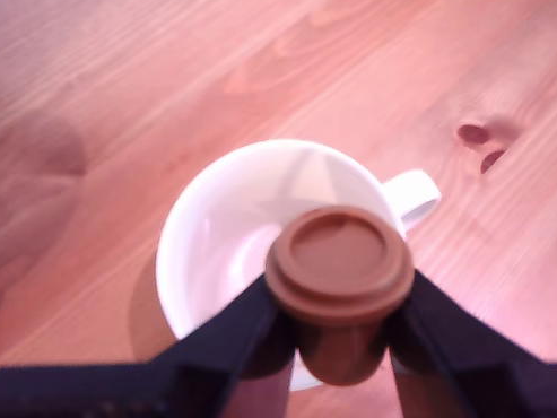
- object width the brown coffee capsule at pixel (340, 270): 2.6 cm
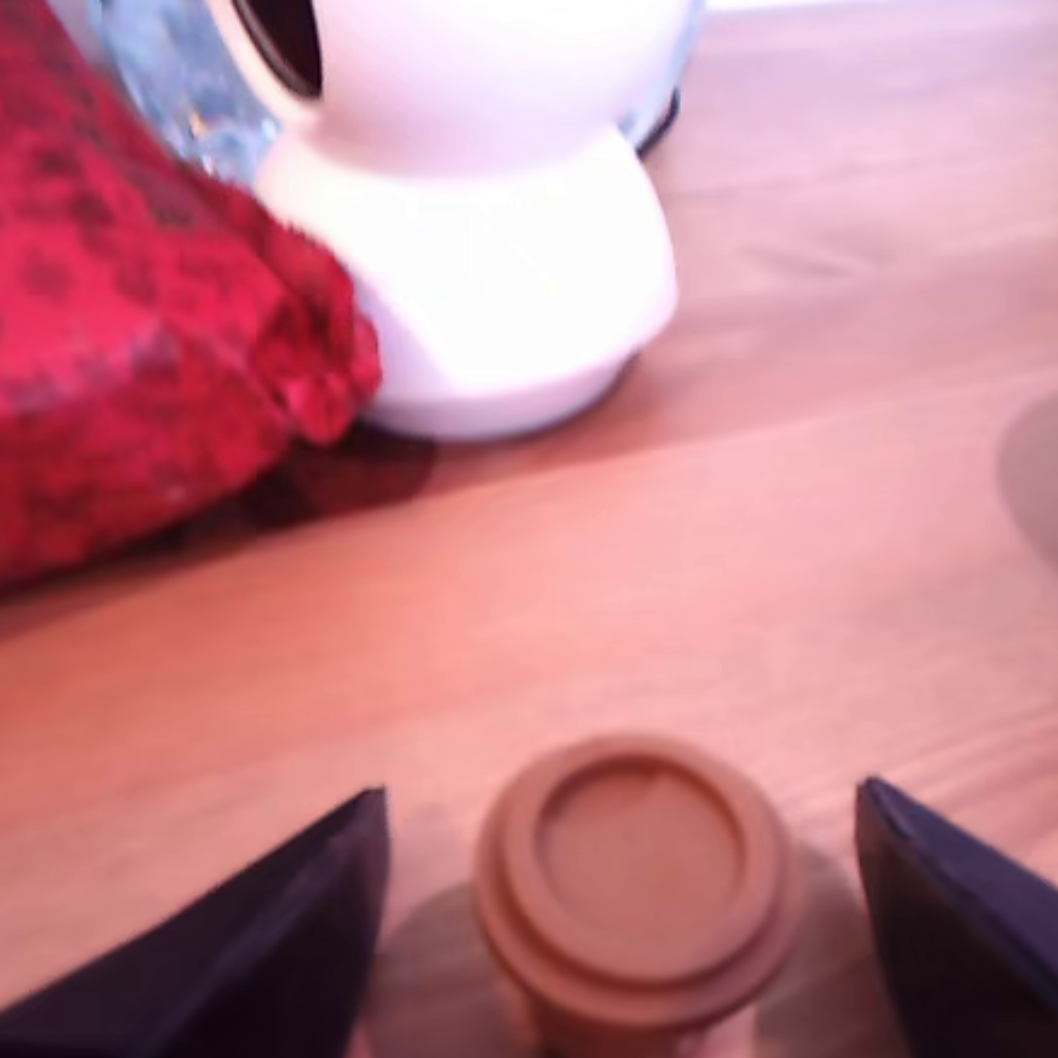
- object width the cup at pixel (640, 887): 2.9 cm
